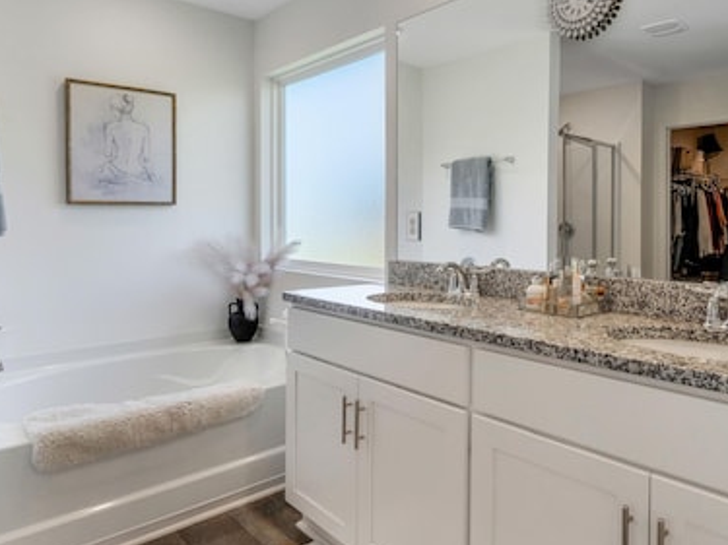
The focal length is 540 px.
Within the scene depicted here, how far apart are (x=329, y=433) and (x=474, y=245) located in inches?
35.2

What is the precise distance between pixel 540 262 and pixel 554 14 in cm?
89

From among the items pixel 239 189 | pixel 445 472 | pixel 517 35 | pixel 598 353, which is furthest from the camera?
pixel 239 189

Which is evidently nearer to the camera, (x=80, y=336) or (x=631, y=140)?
(x=631, y=140)

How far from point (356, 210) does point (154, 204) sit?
1.15m

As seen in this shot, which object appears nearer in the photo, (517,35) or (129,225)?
(517,35)

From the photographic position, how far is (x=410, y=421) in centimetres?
159

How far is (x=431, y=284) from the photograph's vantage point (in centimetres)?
231

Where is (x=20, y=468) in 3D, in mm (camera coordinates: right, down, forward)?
(-1134, 644, 2019)

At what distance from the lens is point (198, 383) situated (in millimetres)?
3186

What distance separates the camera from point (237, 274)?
3311 mm

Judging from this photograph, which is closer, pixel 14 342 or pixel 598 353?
pixel 598 353

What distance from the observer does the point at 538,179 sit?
1.90 meters

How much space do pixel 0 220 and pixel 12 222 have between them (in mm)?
656

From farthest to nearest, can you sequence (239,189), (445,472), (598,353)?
(239,189) → (445,472) → (598,353)

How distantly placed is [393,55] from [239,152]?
56.5 inches

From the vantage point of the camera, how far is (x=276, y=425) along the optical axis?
2.57 meters

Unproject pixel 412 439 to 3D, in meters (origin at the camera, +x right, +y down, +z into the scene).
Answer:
(0.15, 0.47, 1.59)

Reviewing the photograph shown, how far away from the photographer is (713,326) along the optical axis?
4.45 feet

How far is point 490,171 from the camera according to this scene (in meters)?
2.08

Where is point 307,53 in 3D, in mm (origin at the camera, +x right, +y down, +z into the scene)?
(-301, -1226, 2941)

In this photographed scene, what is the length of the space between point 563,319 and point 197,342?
239 centimetres

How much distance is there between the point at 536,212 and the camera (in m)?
1.91
